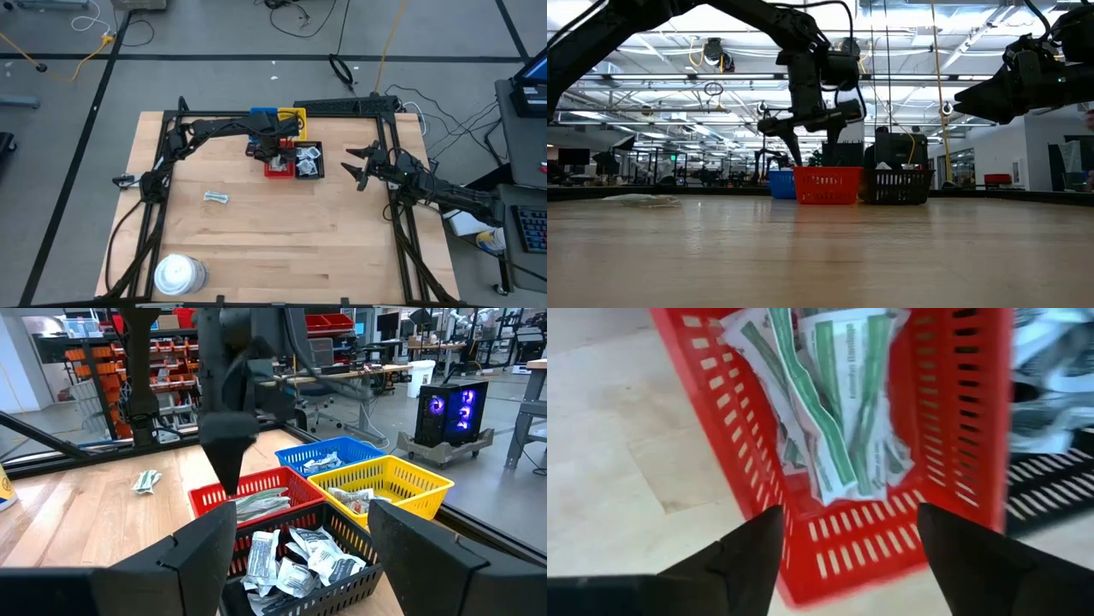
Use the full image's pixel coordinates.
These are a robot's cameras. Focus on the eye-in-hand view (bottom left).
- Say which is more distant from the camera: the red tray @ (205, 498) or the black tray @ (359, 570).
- The red tray.
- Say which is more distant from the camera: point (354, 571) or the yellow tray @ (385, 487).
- The yellow tray @ (385, 487).
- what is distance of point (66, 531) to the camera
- 41 cm.
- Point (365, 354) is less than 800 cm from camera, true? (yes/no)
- Yes.
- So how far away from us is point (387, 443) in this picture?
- 273 cm.
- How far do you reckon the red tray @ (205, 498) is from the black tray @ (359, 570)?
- 22 cm.
